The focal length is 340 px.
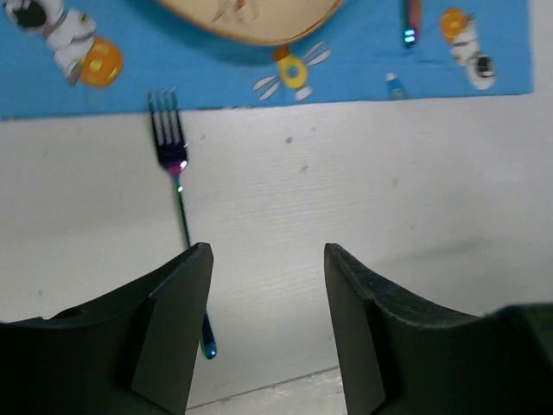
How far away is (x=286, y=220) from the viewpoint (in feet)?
0.936

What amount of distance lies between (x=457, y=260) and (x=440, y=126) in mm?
133

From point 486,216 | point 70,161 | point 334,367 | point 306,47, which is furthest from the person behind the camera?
point 486,216

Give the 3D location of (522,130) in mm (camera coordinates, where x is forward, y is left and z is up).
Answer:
(348, -254, 85)

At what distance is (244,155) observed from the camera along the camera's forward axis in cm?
27.3

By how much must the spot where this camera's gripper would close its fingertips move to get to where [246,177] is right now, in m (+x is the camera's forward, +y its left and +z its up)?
(0.125, 0.020, 0.044)

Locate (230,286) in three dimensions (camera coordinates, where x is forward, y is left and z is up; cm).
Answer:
(27.6, 4.0, -6.0)

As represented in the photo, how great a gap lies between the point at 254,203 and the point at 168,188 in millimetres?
68

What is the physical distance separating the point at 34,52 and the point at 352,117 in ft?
0.793

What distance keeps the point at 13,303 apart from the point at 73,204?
0.080 meters

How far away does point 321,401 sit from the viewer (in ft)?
0.971

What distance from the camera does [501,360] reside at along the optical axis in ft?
0.121

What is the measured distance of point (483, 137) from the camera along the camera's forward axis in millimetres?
335

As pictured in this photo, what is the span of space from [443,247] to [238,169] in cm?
21.3

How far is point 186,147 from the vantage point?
259mm

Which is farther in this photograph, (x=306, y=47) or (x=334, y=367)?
(x=334, y=367)

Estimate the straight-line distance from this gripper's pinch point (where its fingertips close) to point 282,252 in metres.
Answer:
0.138

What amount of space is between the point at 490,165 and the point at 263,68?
0.246m

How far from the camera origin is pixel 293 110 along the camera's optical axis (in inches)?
11.07

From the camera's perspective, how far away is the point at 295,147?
0.930 ft

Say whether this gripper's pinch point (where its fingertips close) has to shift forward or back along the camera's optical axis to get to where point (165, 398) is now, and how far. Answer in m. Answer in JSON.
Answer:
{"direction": "back", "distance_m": 0.059}

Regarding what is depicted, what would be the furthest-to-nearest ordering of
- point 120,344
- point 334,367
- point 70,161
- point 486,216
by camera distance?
point 486,216
point 334,367
point 70,161
point 120,344

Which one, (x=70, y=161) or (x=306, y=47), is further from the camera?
(x=306, y=47)

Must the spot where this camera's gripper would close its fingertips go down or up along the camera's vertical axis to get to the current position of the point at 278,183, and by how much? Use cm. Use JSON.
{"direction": "up", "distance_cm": 4.0}

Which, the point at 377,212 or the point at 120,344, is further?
the point at 377,212

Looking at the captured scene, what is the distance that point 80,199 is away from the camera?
0.796ft

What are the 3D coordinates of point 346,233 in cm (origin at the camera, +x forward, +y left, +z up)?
(30.1, -6.0, -1.8)
